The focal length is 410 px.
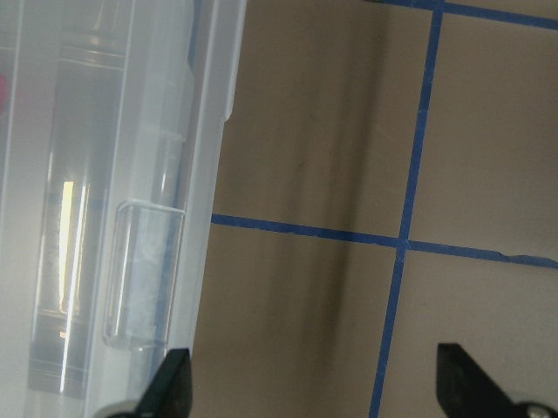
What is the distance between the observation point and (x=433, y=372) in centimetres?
43.0

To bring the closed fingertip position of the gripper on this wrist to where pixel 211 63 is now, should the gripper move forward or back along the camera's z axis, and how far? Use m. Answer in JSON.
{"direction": "forward", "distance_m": 0.067}

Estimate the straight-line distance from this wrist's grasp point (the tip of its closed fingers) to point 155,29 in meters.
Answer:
0.191

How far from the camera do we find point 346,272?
420 millimetres

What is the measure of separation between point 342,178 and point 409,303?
14.9 cm

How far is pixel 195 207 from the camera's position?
236 mm

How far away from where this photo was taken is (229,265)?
417mm

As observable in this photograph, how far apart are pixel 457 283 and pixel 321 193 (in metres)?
0.171

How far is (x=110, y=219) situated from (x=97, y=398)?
0.366 ft

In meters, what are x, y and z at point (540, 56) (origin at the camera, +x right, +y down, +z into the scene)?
(0.262, -0.154, 0.405)

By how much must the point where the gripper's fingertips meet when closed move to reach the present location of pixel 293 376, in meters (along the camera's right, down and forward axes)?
(0.002, 0.119, 0.268)

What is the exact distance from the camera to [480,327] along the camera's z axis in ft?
1.401

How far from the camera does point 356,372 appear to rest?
429 millimetres

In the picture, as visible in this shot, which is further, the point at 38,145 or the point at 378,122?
the point at 378,122

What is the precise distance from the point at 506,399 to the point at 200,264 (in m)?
0.168

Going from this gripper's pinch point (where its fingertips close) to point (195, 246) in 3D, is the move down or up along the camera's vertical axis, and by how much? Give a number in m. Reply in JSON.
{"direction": "up", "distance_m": 0.035}

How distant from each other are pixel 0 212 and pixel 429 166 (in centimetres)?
36.4

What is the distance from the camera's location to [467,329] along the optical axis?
0.427 metres

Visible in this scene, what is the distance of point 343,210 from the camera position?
1.360 feet

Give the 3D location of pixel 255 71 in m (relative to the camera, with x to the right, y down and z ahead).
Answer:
(-0.026, -0.136, 0.402)

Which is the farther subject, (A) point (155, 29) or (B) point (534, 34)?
(B) point (534, 34)

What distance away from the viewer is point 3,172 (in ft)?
0.767

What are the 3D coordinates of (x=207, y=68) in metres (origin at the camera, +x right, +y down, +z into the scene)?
(-0.041, -0.079, 0.227)

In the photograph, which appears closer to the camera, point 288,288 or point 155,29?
point 155,29
